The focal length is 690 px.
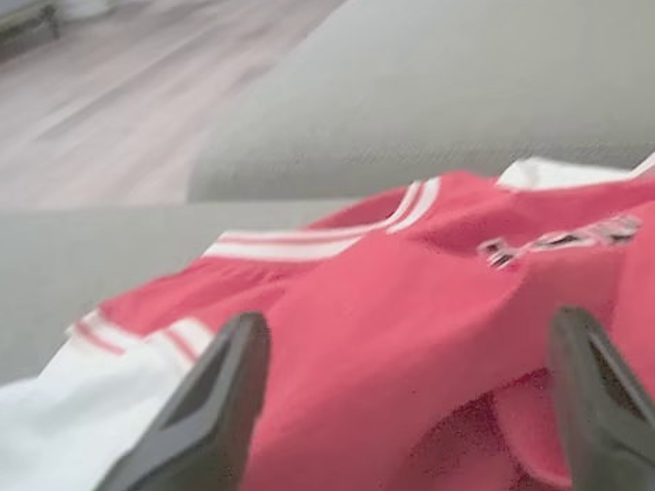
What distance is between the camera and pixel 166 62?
2468 mm

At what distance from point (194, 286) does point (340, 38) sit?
0.587 metres

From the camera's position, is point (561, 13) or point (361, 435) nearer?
point (361, 435)

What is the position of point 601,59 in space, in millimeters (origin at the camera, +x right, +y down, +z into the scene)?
(260, -177, 642)

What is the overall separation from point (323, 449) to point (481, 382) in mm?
47

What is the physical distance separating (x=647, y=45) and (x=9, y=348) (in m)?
0.627

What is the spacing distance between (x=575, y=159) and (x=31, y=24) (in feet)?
10.853

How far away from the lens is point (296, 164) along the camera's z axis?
24.91 inches

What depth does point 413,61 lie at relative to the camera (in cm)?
70.7

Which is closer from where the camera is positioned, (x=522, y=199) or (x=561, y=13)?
(x=522, y=199)

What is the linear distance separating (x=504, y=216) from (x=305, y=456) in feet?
0.631

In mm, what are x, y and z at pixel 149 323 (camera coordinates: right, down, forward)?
(-81, 36, 326)

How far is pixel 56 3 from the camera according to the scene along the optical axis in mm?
3280

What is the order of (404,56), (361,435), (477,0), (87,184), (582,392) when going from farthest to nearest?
(87,184) > (477,0) > (404,56) > (361,435) > (582,392)

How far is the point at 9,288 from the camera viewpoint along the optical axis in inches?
16.33

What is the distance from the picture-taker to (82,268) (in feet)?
1.366

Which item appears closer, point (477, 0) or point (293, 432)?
point (293, 432)

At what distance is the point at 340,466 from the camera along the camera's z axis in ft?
0.613

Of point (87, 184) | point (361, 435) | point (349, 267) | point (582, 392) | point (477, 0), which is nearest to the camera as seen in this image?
point (582, 392)

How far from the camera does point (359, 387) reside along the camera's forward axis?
183 millimetres

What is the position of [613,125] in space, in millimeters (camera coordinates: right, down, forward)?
(236, -99, 552)

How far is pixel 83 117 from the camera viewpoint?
80.39 inches

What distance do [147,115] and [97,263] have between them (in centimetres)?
163.0
